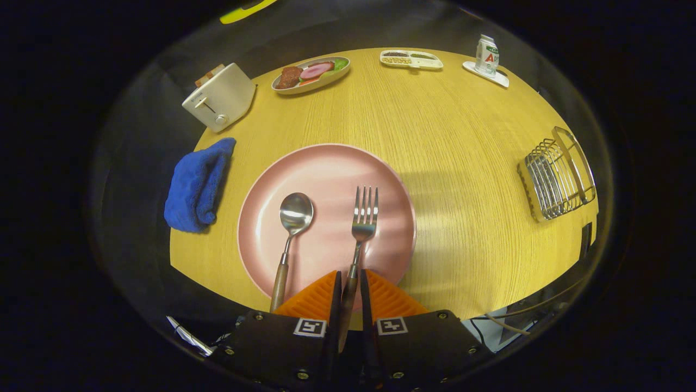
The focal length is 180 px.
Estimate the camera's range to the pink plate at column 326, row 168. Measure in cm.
~20.7 centimeters.

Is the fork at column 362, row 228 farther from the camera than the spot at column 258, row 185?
Nope.

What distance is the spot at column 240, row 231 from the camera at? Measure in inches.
~7.3 inches.

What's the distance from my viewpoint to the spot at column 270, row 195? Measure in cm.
~21.2 centimeters.

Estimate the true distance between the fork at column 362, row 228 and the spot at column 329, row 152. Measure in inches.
~4.2 inches.

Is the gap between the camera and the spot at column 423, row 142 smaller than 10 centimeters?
Nope.

